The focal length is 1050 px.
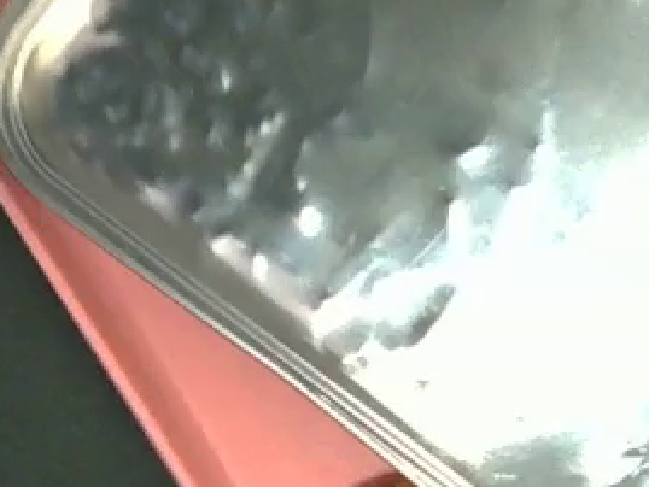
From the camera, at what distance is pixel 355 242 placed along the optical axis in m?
0.175

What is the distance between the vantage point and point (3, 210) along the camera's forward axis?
208 mm

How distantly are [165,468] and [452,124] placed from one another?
100 mm

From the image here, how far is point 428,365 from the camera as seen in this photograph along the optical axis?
182 millimetres

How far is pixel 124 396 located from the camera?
22.1 centimetres

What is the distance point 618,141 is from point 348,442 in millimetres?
88

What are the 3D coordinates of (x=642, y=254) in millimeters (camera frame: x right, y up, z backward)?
(53, -1, -186)

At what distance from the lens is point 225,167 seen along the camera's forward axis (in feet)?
0.553

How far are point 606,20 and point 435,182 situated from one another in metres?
0.039

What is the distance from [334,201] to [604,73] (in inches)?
1.96

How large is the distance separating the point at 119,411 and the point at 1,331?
3.0cm

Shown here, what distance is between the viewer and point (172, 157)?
166mm

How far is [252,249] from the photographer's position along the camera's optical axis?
17.1cm

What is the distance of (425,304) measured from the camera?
0.589 feet

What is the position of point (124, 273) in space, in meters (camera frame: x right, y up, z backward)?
(-0.042, -0.006, -0.216)

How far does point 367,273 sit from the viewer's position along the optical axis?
17.6 cm

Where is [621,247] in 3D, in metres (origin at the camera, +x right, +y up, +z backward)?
(0.049, 0.000, -0.185)
